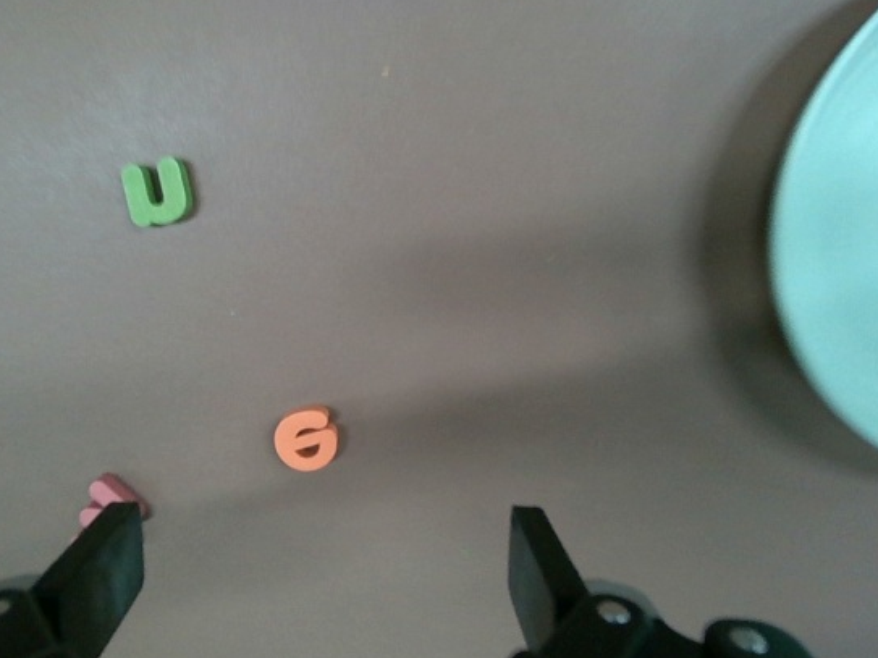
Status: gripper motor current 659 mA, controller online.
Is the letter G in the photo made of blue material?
No, the letter G is orange rather than blue.

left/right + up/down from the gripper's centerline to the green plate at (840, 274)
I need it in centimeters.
18.6 to the right and 5.9 up

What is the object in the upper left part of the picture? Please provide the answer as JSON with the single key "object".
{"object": "green letter U"}

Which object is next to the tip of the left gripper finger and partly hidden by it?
A pink piece

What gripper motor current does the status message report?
The reported gripper motor current is 659 mA.

